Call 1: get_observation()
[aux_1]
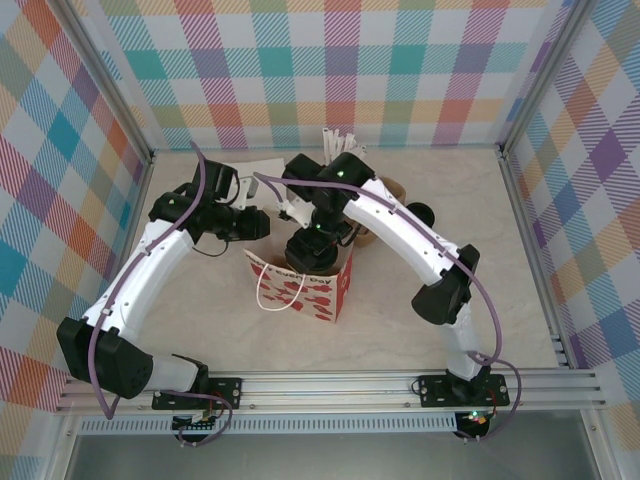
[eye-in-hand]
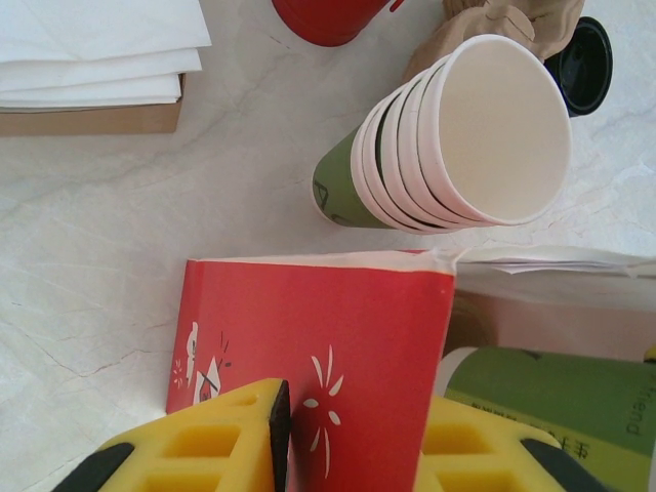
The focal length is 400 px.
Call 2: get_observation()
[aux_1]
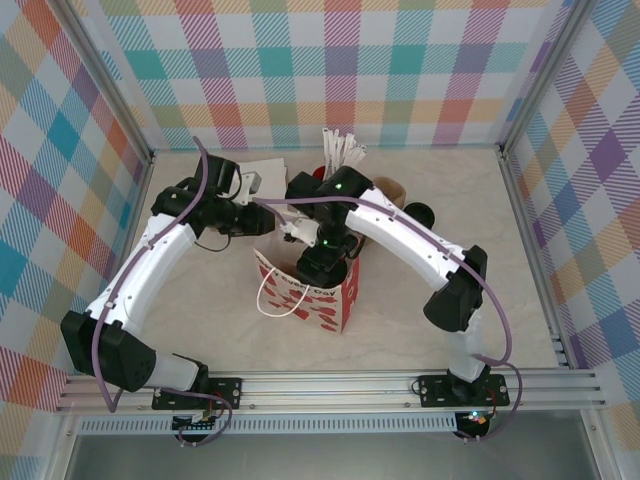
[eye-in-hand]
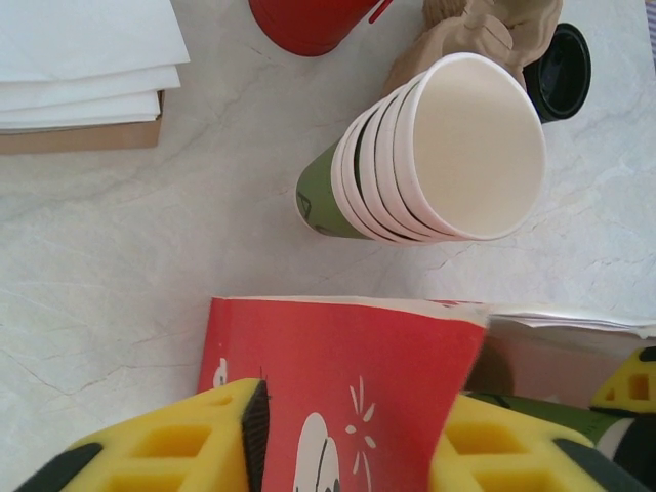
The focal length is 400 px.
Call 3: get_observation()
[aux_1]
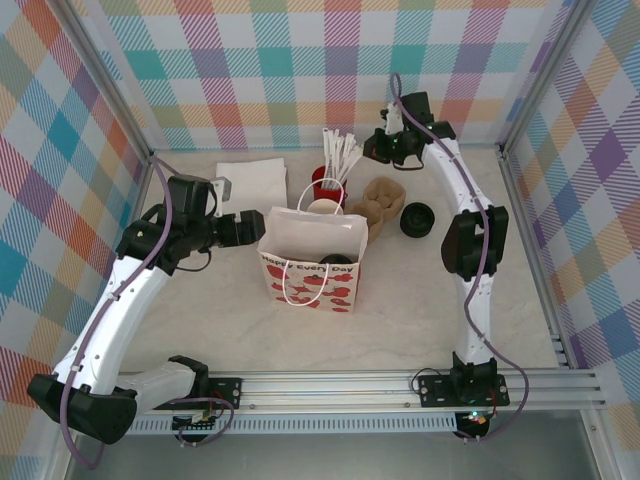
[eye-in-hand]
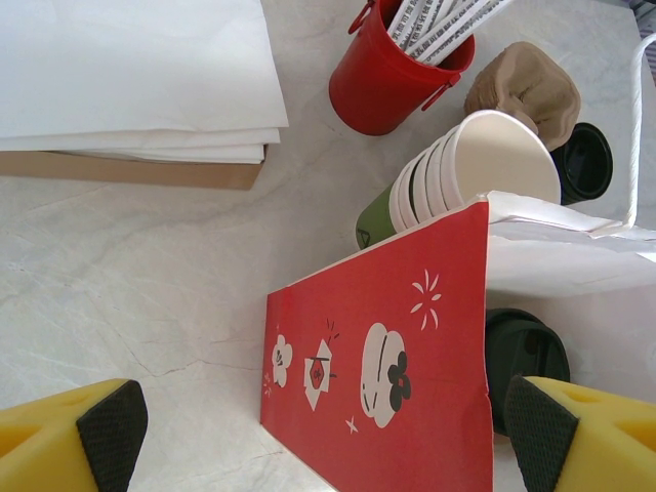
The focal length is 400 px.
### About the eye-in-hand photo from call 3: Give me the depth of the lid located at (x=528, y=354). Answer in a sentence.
Its depth is about 27.9 cm.

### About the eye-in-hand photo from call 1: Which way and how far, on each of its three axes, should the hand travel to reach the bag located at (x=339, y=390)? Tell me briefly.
Roughly 0.2 cm right, 1.6 cm up and 1.3 cm back.

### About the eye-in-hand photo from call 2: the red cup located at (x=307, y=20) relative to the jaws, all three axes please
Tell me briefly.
1.1 cm left, 9.3 cm up and 26.9 cm forward, gripper frame.

